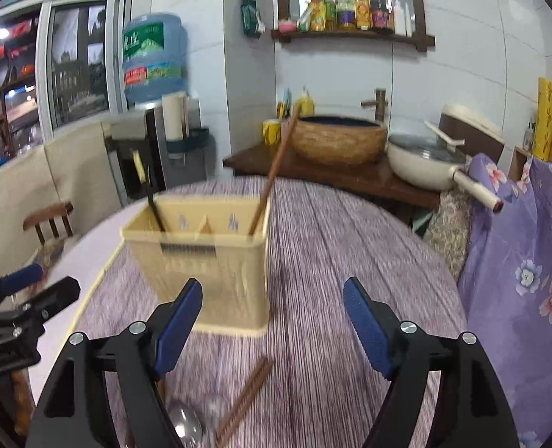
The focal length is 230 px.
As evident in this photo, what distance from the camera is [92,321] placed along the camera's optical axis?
9.97 inches

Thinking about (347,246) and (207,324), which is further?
(347,246)

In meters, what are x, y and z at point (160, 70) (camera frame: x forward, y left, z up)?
(0.662, 0.438, 0.579)

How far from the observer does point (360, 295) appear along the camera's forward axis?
9.5cm

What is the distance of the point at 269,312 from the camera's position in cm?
29.7

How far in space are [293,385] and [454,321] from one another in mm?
249

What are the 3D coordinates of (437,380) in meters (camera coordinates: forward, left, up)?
(0.180, -0.195, -0.190)

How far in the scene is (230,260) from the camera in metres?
0.19

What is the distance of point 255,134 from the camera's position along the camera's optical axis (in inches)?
40.67

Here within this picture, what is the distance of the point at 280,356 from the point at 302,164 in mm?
653

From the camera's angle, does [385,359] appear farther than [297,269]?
No

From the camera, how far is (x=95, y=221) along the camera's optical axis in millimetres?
848

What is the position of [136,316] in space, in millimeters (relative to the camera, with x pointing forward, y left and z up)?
(276, 202, -137)

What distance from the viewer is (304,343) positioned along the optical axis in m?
0.26

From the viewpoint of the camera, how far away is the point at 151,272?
0.694ft

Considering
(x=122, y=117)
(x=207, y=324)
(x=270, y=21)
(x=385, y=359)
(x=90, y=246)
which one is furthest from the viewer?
(x=270, y=21)

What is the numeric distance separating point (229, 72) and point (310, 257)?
2.570 feet

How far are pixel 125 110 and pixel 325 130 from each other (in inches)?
37.37

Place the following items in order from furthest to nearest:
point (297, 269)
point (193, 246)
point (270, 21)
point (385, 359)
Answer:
point (270, 21), point (297, 269), point (193, 246), point (385, 359)

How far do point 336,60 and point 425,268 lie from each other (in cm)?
99.1

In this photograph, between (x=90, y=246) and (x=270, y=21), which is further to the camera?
(x=270, y=21)

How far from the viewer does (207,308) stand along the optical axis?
242mm

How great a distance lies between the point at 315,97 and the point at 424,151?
2.169 feet
